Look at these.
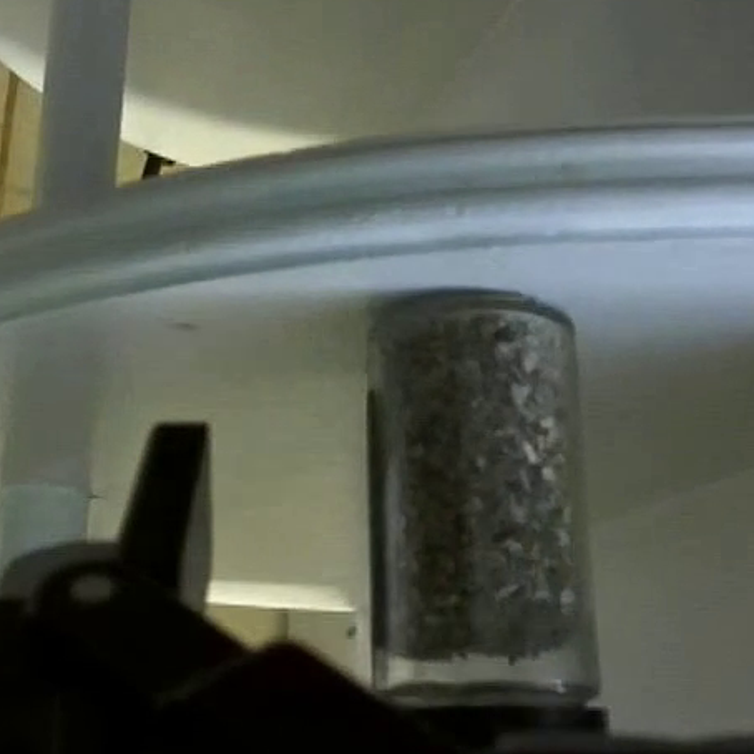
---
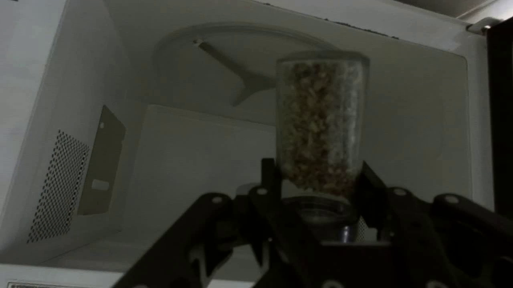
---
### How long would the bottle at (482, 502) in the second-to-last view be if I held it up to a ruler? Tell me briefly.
Looks like 3.2 inches.

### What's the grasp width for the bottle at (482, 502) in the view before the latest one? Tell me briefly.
About 1.6 inches across.

